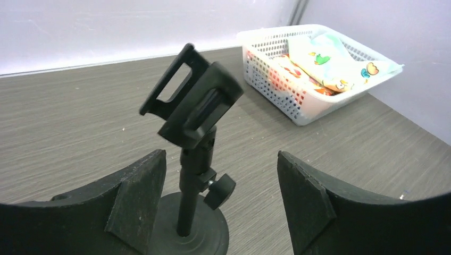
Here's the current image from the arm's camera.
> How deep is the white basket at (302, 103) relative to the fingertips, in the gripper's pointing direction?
0.225 m
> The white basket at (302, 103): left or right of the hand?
right
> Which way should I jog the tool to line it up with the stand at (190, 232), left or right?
left
